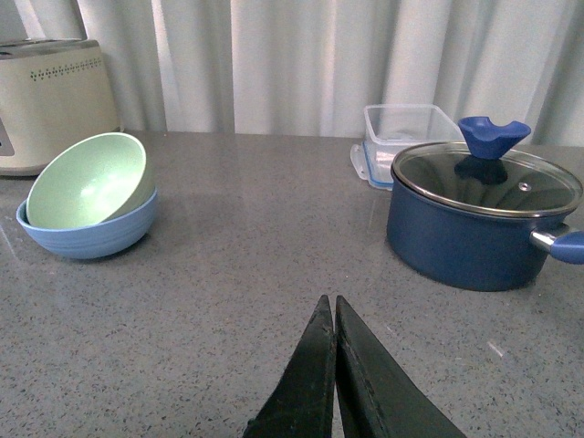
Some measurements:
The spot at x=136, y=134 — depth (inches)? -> About 30.0 in
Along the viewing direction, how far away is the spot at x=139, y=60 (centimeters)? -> About 73.0 cm
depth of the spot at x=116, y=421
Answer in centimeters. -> About 23.3 cm
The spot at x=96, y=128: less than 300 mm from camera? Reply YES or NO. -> NO
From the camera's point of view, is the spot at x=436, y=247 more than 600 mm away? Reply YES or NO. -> NO
